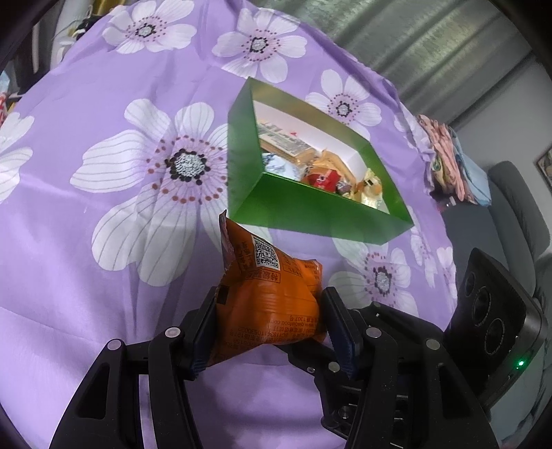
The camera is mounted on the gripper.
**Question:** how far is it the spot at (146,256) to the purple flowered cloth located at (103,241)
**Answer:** about 0.038 m

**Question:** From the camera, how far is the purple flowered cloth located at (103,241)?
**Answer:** about 0.122 m

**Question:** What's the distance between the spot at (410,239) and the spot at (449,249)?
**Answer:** about 0.398 m

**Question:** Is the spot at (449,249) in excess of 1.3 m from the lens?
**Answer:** no

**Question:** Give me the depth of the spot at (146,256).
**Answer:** about 0.139 m

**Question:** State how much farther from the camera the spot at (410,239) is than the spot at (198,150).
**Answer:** about 0.210 m

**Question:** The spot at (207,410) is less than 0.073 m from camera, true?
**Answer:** no

